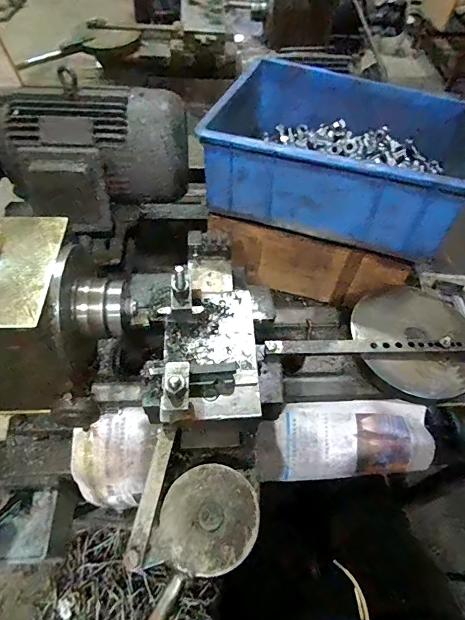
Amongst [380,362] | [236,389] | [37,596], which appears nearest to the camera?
[236,389]

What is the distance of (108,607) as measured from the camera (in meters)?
1.012

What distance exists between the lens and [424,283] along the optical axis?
31.02 inches

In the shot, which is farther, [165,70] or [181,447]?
[165,70]

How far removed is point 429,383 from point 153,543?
397mm

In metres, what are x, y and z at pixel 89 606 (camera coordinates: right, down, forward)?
(-0.359, 0.744, 1.023)

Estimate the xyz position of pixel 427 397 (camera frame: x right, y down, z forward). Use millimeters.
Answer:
(261, 118, 532)

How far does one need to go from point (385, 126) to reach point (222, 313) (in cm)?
50.1

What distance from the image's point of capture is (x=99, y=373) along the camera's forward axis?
1.886 feet

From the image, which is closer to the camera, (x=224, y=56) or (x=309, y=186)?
(x=309, y=186)

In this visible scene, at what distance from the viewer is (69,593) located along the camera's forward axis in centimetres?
106.5

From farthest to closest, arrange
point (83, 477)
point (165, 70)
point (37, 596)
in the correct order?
point (165, 70) → point (37, 596) → point (83, 477)

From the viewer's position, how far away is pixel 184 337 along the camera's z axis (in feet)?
1.631

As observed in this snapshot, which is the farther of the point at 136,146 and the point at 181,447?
the point at 136,146

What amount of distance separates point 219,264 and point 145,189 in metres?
0.207

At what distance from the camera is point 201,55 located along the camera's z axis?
107.8cm

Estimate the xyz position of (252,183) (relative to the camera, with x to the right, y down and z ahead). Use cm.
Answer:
(3.0, -19.4, 60.8)

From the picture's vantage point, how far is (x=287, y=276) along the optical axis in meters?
0.756

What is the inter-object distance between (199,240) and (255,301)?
0.427 ft

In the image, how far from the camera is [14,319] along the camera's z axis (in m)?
0.393

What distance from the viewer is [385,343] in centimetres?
55.6

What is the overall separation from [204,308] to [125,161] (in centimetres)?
30.9

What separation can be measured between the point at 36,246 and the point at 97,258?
273mm
